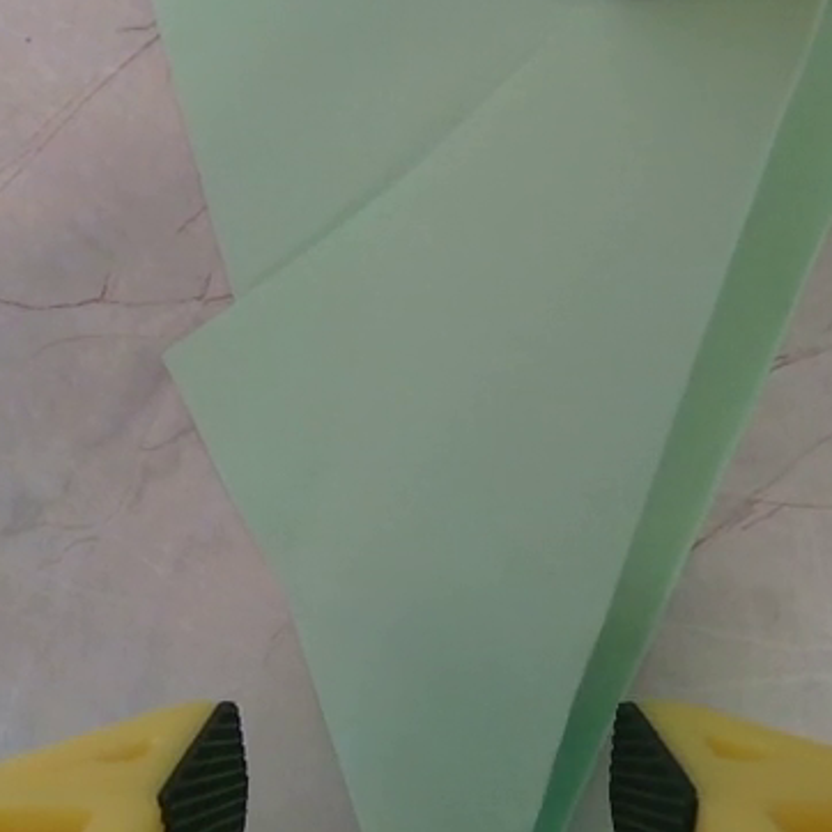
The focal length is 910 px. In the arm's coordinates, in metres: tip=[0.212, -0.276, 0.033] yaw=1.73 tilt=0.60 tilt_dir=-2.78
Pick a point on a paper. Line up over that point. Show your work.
Paper: pixel (435, 410)
Spot straight below the gripper: (447, 711)
Offset right in the image ≈ -0.001 m
Offset up in the image ≈ 0.038 m
Image right, in the arm's axes = (cos(yaw), sin(yaw)) = (cos(1.73), sin(1.73)) = (-0.159, 0.987)
Image up, in the arm's axes = (-sin(yaw), cos(yaw)) = (-0.987, -0.159)
Move = offset right · image right + offset up · image up = -0.001 · (-0.159, 0.987) + 0.038 · (-0.987, -0.159) = (-0.037, -0.007) m
New position = tip + move = (0.212, -0.276) + (-0.037, -0.007) = (0.175, -0.283) m
Distance to move = √((-0.037)² + (-0.007)²) = 0.038 m
Lined up before the move (within 0.02 m)? 0.038 ≥ 0.02, so no
